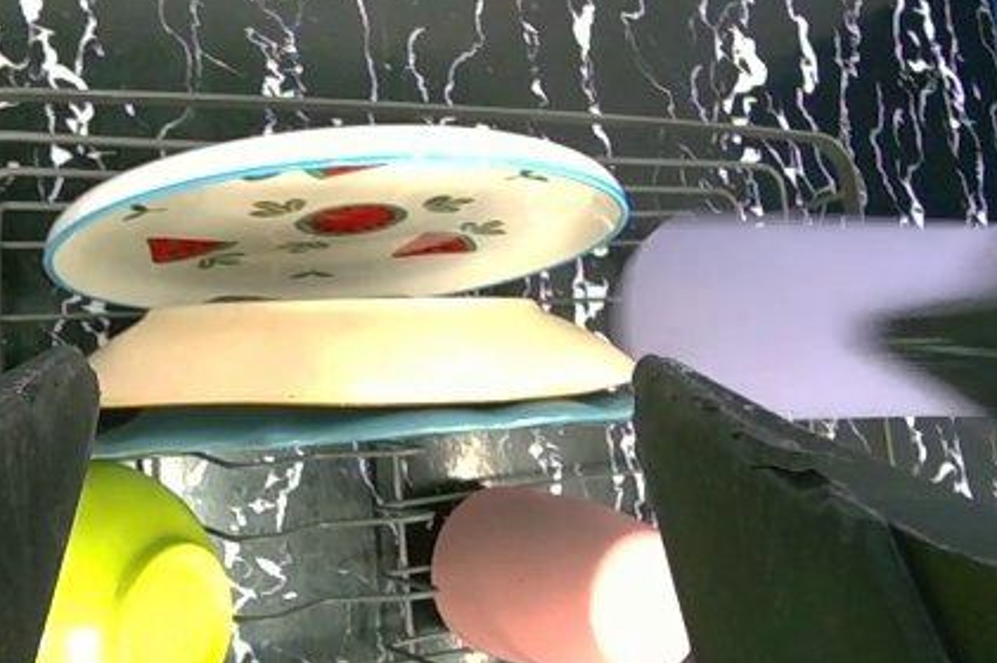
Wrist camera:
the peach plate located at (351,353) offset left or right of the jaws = left by 0.2 inches
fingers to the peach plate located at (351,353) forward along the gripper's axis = 2.2 inches
